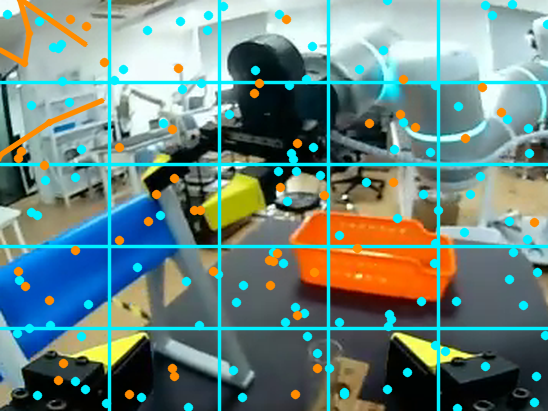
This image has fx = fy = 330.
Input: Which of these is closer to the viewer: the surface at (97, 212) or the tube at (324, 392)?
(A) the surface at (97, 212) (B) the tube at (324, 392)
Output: (B) the tube at (324, 392)
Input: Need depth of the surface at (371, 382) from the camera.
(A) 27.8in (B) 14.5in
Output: (B) 14.5in
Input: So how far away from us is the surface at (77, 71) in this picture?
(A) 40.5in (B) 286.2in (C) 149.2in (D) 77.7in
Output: (C) 149.2in
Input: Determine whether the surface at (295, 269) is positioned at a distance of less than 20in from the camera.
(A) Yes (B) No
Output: (B) No
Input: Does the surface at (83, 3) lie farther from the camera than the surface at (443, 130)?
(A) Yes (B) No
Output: (A) Yes
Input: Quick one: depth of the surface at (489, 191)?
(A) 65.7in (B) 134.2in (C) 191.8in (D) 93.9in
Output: (A) 65.7in
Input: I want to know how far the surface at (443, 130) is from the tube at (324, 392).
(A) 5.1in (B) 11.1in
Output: (B) 11.1in
